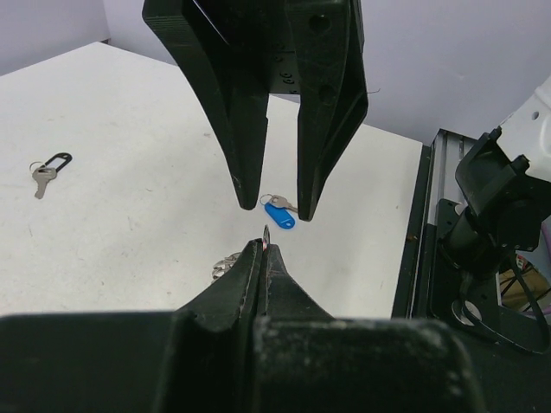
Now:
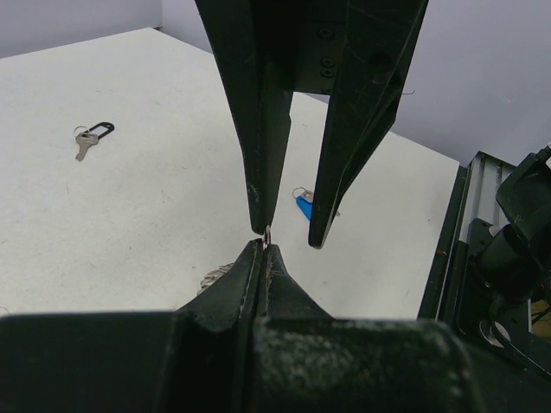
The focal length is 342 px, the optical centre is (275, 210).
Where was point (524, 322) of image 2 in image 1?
[493, 296]
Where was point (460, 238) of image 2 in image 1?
[428, 221]
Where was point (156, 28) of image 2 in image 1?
[103, 41]
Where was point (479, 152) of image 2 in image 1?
[440, 130]
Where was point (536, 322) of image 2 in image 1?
[505, 292]
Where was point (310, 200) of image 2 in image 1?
[278, 204]
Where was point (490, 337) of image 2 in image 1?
[462, 317]
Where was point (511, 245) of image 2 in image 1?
[471, 224]
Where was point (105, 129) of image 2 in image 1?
[63, 160]
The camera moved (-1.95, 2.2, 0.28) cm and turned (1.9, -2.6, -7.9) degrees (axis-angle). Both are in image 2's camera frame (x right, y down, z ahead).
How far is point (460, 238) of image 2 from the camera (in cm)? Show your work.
Same point in image 1: (428, 221)
Lens distortion: small
Corrected for the turn = (428, 221) rotated by (-1.9, 2.6, 7.9) degrees = (444, 255)
Shift in y = 255 − 238 = 17 px
Pixels from centre = 255 − 210 = 45 px
Depth = (focal length × move down − pixels from centre × move ahead) / shift = (342 × 2.2 − 45 × 0.28) / 17 = (752.4 − 12.6) / 17 = 739.8 / 17 = 43.5 cm
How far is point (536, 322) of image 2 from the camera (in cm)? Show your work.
Same point in image 1: (505, 292)
Lens distortion: small
Corrected for the turn = (505, 292) rotated by (-1.9, 2.6, 7.9) degrees = (516, 340)
Shift in x = 516 − 536 = -20 px
Pixels from centre = 516 − 275 = 241 px
Depth = (focal length × move right − pixels from centre × move ahead) / shift = (342 × (-1.95) − 241 × 0.28) / (-20) = (-666.9 − 67.48) / (-20) = -734.38 / (-20) = 36.7 cm
